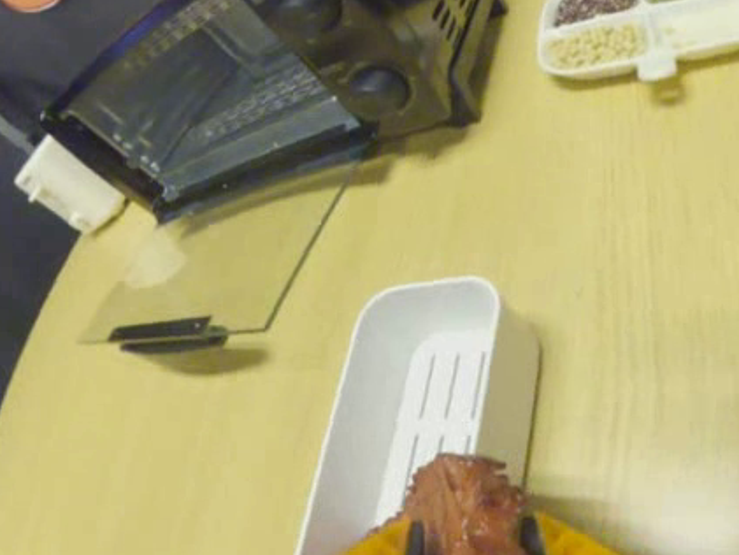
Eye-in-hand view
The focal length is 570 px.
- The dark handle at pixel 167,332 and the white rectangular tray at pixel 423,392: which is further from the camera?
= dark handle
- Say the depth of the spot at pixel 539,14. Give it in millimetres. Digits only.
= 433
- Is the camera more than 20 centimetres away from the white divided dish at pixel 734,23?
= yes
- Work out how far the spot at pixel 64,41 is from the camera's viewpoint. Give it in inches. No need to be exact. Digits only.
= 32
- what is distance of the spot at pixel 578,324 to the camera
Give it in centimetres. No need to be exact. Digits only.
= 23
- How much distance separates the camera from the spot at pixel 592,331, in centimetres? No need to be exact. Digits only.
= 22
